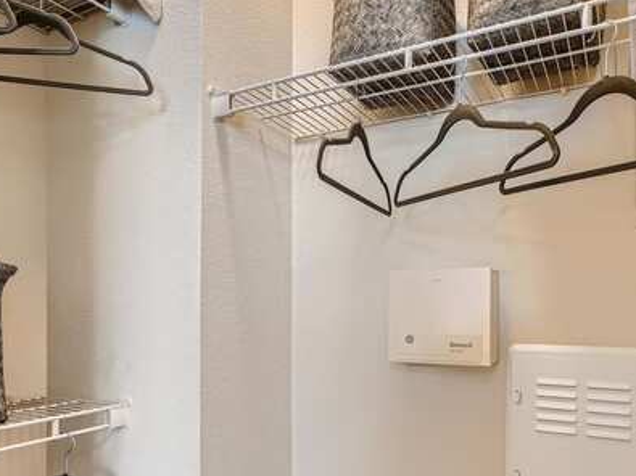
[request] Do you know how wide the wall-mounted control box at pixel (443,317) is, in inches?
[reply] 8.5 inches
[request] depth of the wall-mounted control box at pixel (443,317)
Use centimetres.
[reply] 115.0 centimetres
